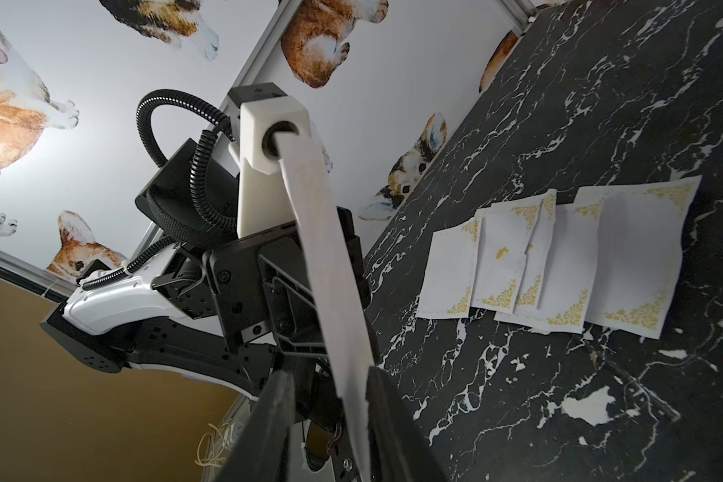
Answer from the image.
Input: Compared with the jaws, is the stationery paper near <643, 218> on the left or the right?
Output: right
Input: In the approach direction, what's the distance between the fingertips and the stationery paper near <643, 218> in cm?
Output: 20.4 cm
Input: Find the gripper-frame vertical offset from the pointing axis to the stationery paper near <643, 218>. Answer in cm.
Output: down: 5.8 cm
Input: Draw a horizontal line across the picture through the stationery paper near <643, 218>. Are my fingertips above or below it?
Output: below
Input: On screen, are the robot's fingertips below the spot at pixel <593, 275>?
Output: yes
